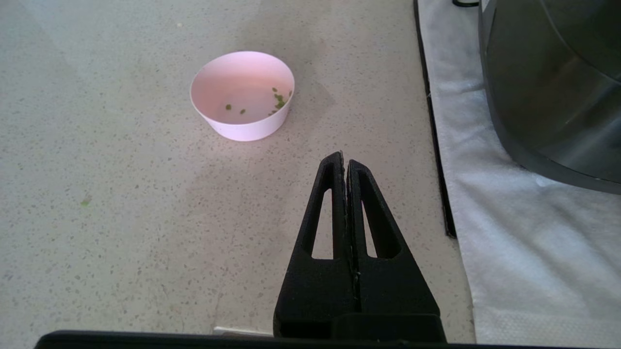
Depth to point (x=261, y=15), please. Along the camera's viewing axis, point (x=261, y=15) is 50.7 cm out.
Depth to the white towel located at (x=509, y=218), please. Along the camera's viewing axis, the white towel located at (x=509, y=218) is 32.5 cm out.
Depth to point (x=241, y=242), please. Along the camera's viewing axis, point (x=241, y=242) is 31.1 cm out.
Depth to point (x=29, y=35), please. Along the camera's viewing axis, point (x=29, y=35) is 45.9 cm out.
Depth to point (x=429, y=128), please. Along the camera's viewing axis, point (x=429, y=128) is 39.5 cm out.
Depth to point (x=478, y=235), please. Along the camera's viewing axis, point (x=478, y=235) is 31.7 cm out.
